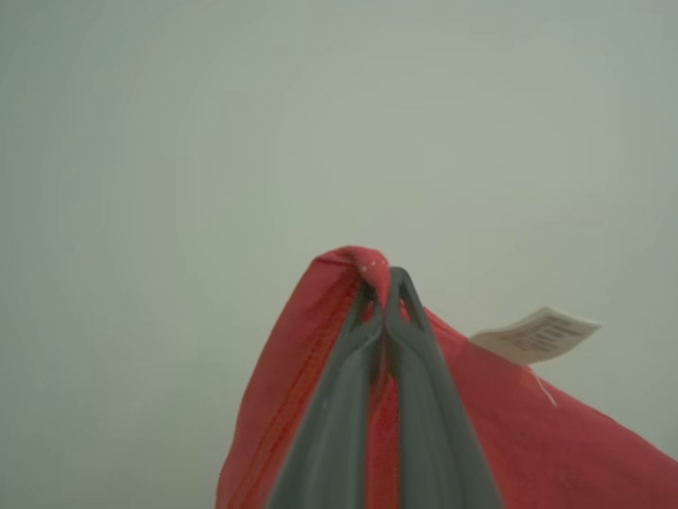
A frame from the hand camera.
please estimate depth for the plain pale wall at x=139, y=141 0.265m.
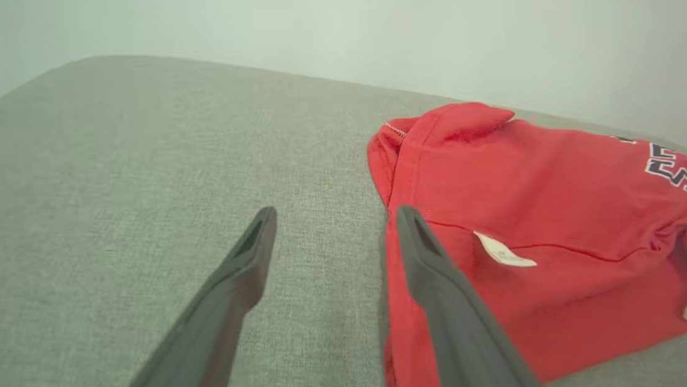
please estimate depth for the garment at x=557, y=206 0.236m.
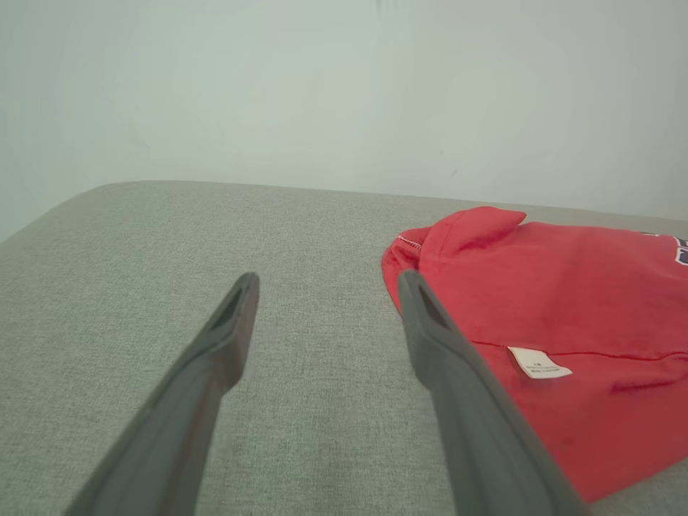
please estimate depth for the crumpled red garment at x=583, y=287 0.280m.
